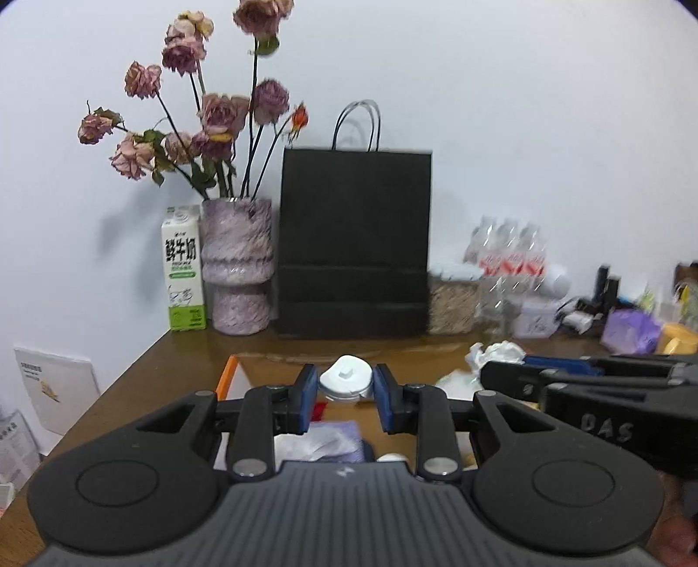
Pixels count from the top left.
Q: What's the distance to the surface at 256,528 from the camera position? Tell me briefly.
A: Depth: 1.6 inches.
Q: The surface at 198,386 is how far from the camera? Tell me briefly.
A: Depth: 15.3 inches.
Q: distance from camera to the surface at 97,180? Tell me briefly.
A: Close to 22.7 inches.
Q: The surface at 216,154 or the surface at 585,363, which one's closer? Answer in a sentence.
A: I'd say the surface at 585,363.
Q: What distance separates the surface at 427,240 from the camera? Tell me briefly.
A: 21.2 inches from the camera.
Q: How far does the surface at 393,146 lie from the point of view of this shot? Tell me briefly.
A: Roughly 24.0 inches.
